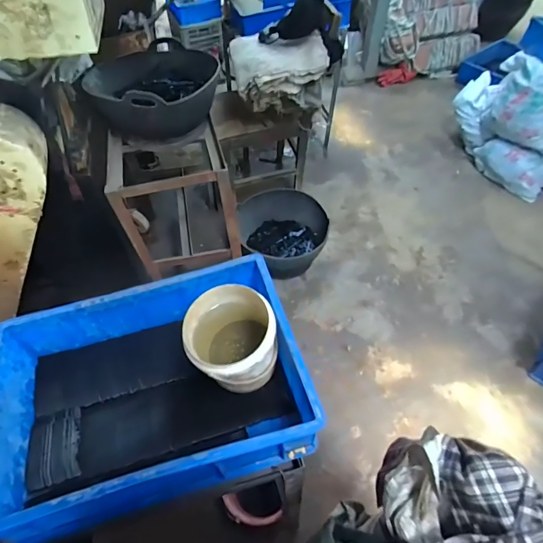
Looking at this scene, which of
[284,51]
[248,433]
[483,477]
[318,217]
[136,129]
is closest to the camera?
[483,477]

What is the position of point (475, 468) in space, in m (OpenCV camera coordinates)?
(0.232, 0.224, 0.465)

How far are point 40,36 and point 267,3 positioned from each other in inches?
59.00

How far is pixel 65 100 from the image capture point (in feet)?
3.869

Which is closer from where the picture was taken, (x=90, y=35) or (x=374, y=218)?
(x=90, y=35)

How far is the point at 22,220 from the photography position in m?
1.005

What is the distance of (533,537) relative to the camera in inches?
16.36

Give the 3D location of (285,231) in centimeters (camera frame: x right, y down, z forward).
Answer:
(6.3, -18.9, 176.9)

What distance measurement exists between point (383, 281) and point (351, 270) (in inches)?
5.60

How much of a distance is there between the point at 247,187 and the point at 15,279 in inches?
42.45

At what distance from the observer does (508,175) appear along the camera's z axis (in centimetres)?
207.3

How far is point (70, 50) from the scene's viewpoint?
750mm

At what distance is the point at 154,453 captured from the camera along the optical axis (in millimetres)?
700

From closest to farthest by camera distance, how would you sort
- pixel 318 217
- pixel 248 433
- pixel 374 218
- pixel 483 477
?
pixel 483 477 → pixel 248 433 → pixel 318 217 → pixel 374 218

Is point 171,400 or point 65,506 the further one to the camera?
point 171,400

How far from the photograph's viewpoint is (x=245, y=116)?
5.288 feet

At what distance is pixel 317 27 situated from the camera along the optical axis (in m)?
1.430

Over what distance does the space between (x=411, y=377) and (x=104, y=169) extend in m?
1.288

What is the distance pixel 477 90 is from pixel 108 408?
2467 mm

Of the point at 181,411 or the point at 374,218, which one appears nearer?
the point at 181,411

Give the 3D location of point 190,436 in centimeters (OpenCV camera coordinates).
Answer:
(-15.1, 30.1, 71.5)

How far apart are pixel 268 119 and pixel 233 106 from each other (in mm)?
249

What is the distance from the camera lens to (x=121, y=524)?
1046 millimetres
